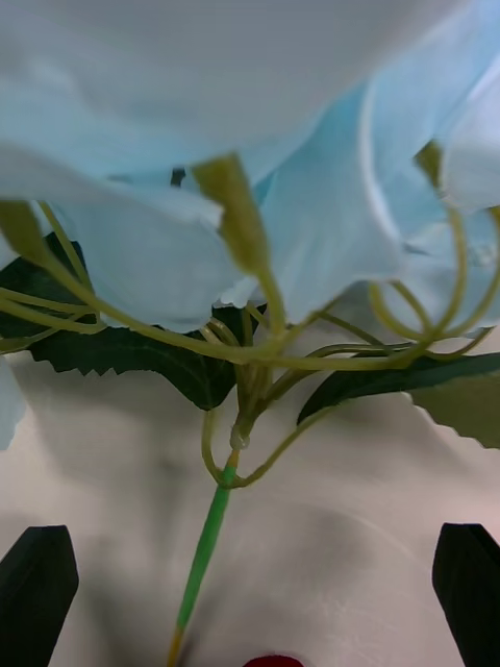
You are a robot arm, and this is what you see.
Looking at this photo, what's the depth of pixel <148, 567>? Maybe 4.6 inches.
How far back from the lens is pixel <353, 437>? Around 4.9 inches.
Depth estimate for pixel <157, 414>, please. 4.7 inches.
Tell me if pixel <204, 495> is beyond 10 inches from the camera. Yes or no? no
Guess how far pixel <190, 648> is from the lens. About 4.6 inches.
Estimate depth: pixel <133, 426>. Depth: 4.7 inches.
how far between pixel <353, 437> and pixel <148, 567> It comes to 2.8 inches.
